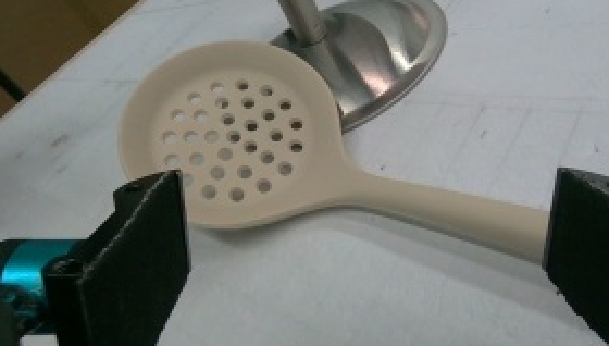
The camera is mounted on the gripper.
* **depth to pixel (301, 29):** 26.7 centimetres
* **pixel (538, 53) depth:** 21.0 centimetres
* **camera range to the skimmer at (238, 146):** 22.5 centimetres
* **distance from pixel (68, 157) to the skimmer at (238, 146):** 20.9 centimetres
* **Distance (pixel (231, 194), pixel (538, 53)):** 15.3 centimetres
* **range to pixel (68, 157):** 36.9 centimetres
* **pixel (231, 194)/pixel (5, 101) farther from lens:** pixel (5, 101)
